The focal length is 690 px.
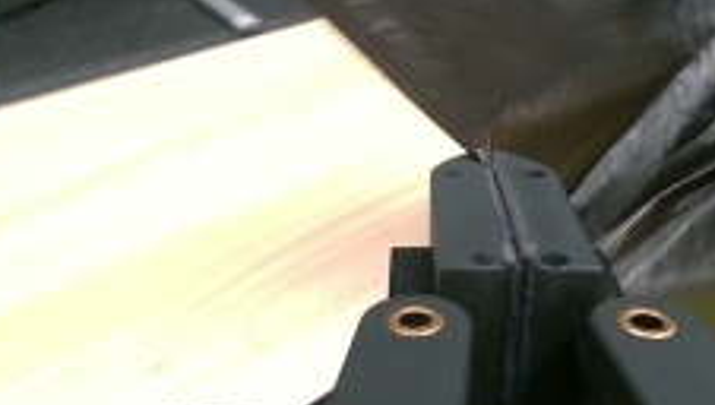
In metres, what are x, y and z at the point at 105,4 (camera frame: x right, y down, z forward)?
(-0.748, -0.596, 2.113)

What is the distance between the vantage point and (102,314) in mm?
361

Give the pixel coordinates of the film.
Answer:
(710, 52)

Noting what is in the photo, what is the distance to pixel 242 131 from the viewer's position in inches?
19.44

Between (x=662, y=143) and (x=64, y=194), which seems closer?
(x=662, y=143)

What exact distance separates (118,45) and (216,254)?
1696 mm

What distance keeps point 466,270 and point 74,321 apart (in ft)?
1.05

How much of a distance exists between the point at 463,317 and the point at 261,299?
1.025 feet

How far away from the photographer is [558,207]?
9.4cm

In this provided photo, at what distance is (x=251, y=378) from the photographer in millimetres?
337

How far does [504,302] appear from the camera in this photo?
0.262ft

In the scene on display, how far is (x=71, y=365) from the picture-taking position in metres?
0.34

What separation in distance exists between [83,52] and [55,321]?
5.601 ft

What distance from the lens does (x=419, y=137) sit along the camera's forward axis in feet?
1.65

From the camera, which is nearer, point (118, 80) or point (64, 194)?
point (64, 194)

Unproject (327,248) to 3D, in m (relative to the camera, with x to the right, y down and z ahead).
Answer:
(-0.016, 0.026, 0.407)

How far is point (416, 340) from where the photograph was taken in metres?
0.07

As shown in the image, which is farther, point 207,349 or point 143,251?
point 143,251
